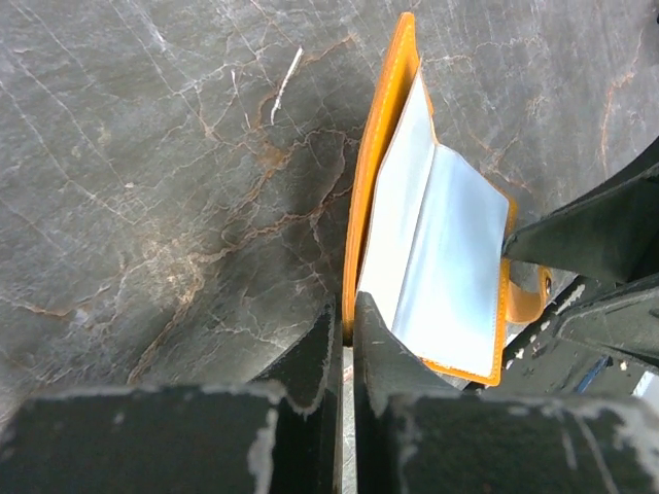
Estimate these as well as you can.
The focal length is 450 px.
Prompt: distance from the spot at (434,338) to the spot at (300,280), in meters?
Response: 0.069 m

Prompt: Judging from the image, how far is the spot at (167,238) from the spot at (604,29), in meters?
Response: 0.386 m

Prompt: Figure out the depth difference between the spot at (434,338) and the closer spot at (300,280)
(Unit: meters)
Response: 0.027 m

Prompt: How far back from the spot at (486,292) is the spot at (604,29) along the optical axis, in meters?
Response: 0.131 m

Prompt: Which has the lower depth value, the spot at (602,378) or the spot at (74,253)?
Response: The spot at (74,253)

